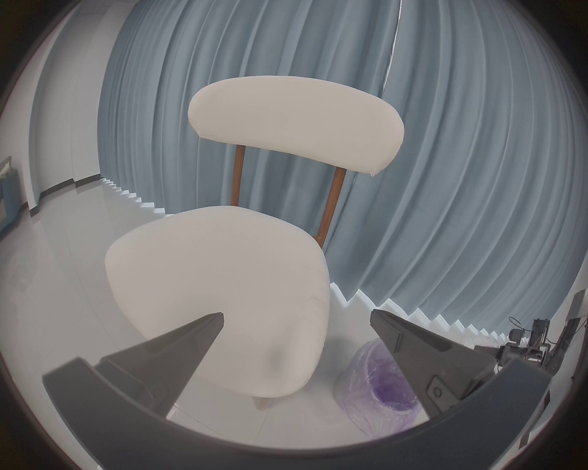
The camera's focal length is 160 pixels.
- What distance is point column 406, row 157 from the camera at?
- 0.472m
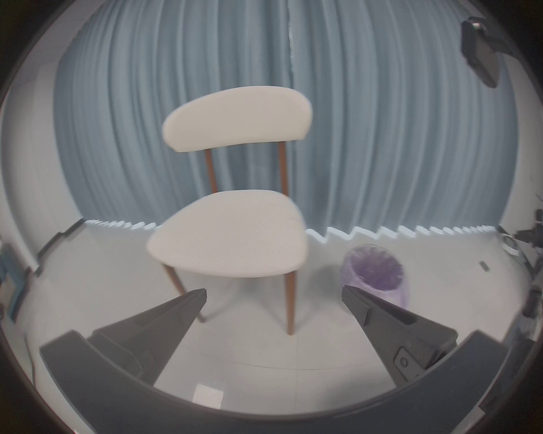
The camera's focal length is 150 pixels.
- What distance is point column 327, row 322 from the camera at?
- 0.496m
